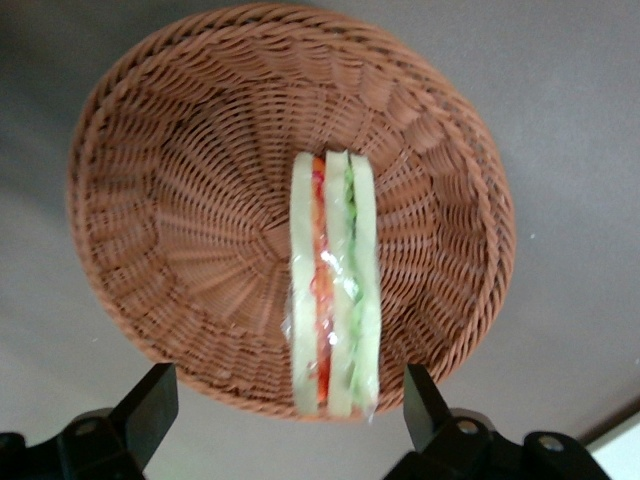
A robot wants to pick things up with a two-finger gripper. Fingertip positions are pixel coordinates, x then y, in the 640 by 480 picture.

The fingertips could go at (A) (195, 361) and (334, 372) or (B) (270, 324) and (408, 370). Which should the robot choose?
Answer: B

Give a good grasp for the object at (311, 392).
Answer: [[266, 330], [415, 326]]

